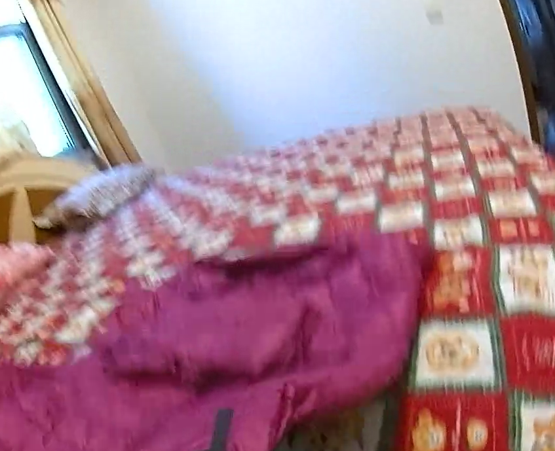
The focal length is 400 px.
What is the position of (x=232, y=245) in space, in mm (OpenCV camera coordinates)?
(-86, 39, 776)

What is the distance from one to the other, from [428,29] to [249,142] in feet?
4.485

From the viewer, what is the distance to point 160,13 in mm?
2361

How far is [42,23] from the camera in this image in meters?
1.879

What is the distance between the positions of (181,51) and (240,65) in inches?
16.13

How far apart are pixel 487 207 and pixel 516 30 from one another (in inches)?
81.36

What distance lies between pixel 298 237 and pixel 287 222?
0.103 metres

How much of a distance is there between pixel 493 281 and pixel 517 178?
37.4 cm

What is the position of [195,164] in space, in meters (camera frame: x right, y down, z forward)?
(-0.565, -0.443, 2.790)

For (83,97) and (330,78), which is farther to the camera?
(330,78)

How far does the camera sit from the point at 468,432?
243 mm

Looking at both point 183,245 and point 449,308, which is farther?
point 183,245

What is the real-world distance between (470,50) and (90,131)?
2255 mm

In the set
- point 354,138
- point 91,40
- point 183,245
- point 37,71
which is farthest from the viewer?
point 91,40

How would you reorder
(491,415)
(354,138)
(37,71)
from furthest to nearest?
(37,71), (354,138), (491,415)

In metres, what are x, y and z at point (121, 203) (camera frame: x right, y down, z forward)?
(-0.710, -0.124, 1.762)

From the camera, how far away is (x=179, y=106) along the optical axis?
2.632 metres

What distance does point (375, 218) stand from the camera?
679mm

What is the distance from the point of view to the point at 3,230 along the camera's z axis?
1.526 meters

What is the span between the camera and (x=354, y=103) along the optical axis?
2.368 meters

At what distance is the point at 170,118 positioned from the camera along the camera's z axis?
8.792ft

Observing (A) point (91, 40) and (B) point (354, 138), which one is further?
(A) point (91, 40)

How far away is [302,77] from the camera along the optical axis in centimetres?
238.0
